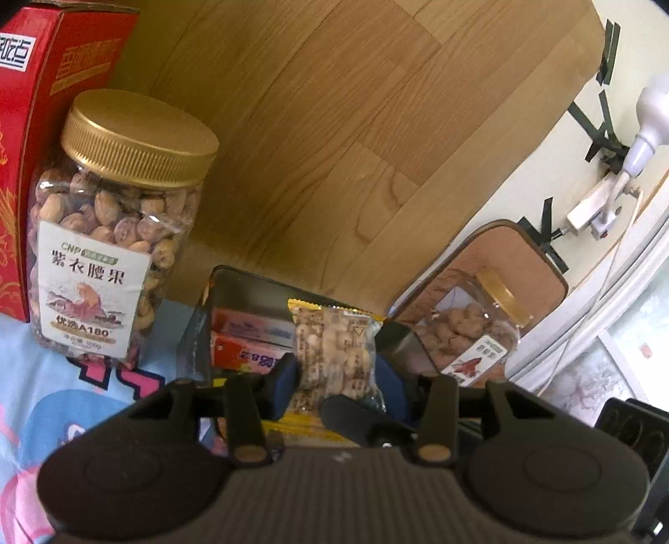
* **distance from camera to the brown bag at <535, 268>:** 41.6 centimetres
* **measured distance pixel <425, 123> to the brown bag at <535, 268>:** 30.5 centimetres
* **pixel <538, 405> depth value:** 7.1 centimetres
* **pixel <425, 123> vs pixel <546, 265> nearer:** pixel <425, 123>
* **nearest to cam (pixel <136, 97>|pixel <449, 97>):** pixel <136, 97>
